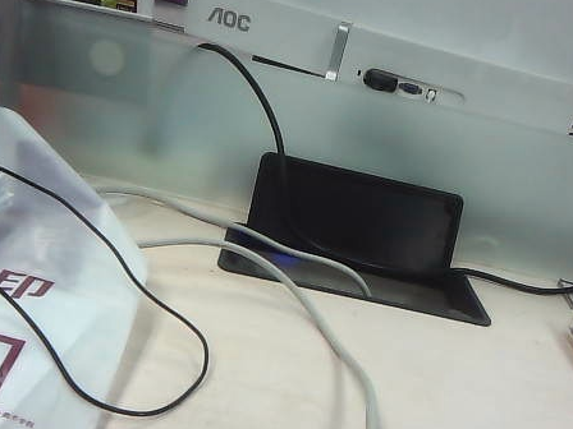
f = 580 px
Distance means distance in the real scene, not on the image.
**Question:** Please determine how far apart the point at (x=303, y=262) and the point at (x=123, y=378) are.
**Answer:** The point at (x=123, y=378) lies at a distance from the point at (x=303, y=262) of about 0.250 m.

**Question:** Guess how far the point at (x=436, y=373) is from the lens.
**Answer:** The range from the camera to the point at (x=436, y=373) is 0.446 m.

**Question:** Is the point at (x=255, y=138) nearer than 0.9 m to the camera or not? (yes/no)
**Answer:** Yes

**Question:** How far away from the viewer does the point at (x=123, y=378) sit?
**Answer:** Seen from the camera, the point at (x=123, y=378) lies at a depth of 0.362 m.

